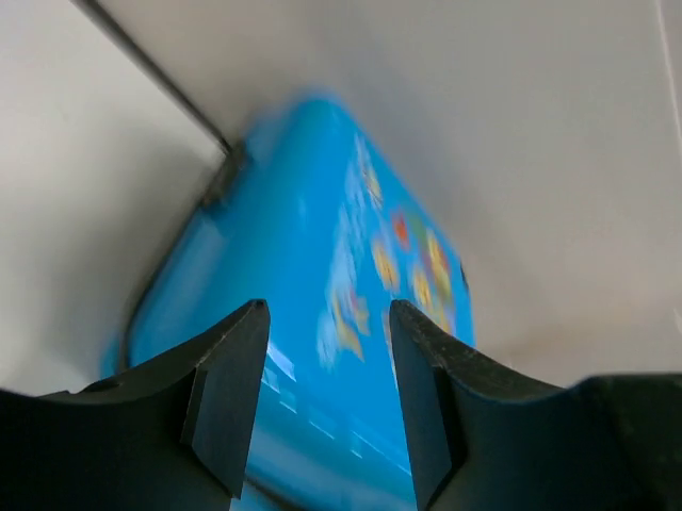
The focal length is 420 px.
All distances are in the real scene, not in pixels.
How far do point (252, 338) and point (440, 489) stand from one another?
68 millimetres

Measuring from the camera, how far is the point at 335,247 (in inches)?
15.18

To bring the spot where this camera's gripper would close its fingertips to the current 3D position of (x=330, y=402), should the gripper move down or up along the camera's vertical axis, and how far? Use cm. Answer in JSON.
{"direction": "down", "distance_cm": 8.8}

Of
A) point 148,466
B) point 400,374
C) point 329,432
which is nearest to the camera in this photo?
point 148,466

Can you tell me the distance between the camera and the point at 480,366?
0.08 metres

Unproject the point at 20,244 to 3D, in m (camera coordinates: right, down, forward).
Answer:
(-0.289, -0.015, 0.368)

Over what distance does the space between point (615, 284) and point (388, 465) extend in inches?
24.43

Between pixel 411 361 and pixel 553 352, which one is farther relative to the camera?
pixel 553 352

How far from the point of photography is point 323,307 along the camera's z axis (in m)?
0.34

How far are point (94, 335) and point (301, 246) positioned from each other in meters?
0.22

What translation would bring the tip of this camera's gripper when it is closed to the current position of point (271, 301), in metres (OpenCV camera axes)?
(-0.047, 0.013, 0.152)

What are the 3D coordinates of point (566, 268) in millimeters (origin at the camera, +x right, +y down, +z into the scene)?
(392, 13, 730)

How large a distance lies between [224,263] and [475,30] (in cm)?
40.9

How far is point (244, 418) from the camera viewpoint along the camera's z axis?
0.12m

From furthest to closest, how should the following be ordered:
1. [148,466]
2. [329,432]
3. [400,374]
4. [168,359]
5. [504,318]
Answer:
[504,318]
[329,432]
[400,374]
[168,359]
[148,466]

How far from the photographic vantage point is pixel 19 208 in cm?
37.8

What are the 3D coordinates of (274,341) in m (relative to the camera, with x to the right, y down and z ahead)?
(-0.047, 0.054, 0.281)

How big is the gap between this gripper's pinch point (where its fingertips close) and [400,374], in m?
0.04

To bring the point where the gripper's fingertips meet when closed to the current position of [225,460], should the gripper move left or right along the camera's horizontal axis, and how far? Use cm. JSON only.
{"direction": "left", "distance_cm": 2.2}

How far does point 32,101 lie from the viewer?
1.391 feet

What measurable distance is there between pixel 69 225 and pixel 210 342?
0.39 m

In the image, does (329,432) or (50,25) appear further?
(50,25)

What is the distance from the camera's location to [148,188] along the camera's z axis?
495 millimetres

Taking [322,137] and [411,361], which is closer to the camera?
[411,361]

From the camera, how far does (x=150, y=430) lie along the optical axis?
6.1cm

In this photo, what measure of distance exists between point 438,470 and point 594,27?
573mm

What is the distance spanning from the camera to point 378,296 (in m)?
0.41
